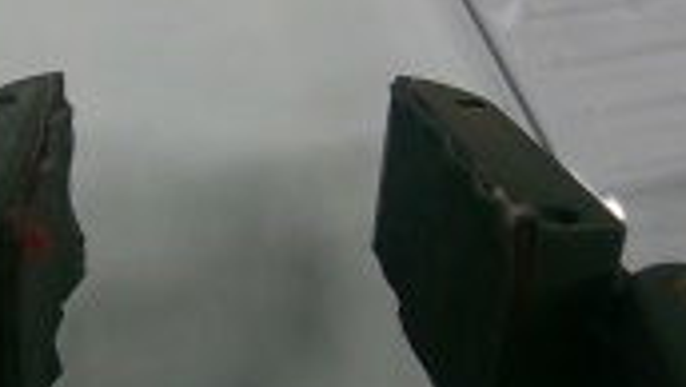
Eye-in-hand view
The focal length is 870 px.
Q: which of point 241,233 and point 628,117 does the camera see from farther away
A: point 628,117
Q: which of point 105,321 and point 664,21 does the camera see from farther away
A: point 664,21
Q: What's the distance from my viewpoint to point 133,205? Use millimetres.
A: 120 millimetres
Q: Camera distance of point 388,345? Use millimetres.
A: 120 millimetres
